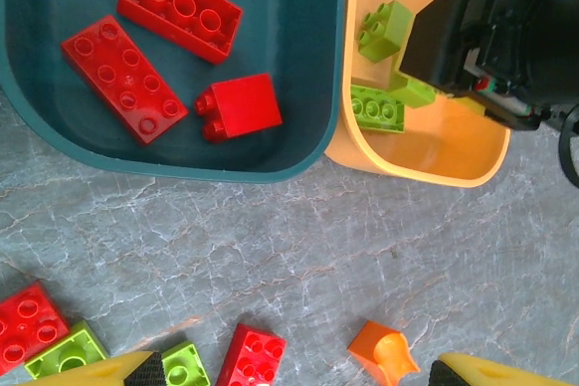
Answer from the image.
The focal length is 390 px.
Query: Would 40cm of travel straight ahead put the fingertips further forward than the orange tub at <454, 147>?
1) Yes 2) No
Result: 1)
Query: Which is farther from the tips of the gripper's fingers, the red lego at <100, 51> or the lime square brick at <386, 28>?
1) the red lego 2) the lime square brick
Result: 2)
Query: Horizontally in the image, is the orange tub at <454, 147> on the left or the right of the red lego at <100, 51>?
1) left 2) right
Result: 2)
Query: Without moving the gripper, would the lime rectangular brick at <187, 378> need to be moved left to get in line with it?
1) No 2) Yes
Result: 1)
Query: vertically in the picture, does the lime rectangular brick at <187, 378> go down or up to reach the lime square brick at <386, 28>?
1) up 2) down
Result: 1)
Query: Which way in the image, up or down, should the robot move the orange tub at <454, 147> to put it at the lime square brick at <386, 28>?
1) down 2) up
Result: 2)
